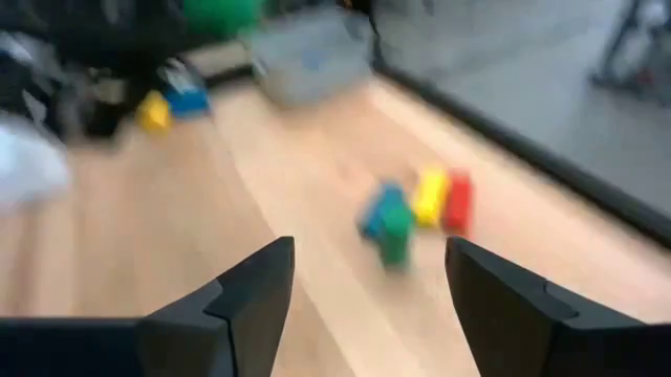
How long would a straight line from the spot at (352, 282) to the spot at (565, 239) be, in millimeters? Roughly is fine. -> They're about 213 millimetres apart.
How much distance separates the camera from the spot at (524, 224), in millimeters? Roughly is fine. -> Somewhere near 347 millimetres.
Between the spot at (454, 292) and the spot at (546, 179), how far is it, in millimeters? Roughly is fine. -> Estimated: 360 millimetres.
Compare the depth of the spot at (454, 292) and the spot at (352, 282). Which is farther? -> The spot at (352, 282) is the more distant one.
How far is the spot at (565, 239) from me, looking through this camera, in millimeters? Roughly is fine. -> About 330 millimetres.
which one is more distant the spot at (83, 74) or the spot at (460, 202) -> The spot at (460, 202) is further.
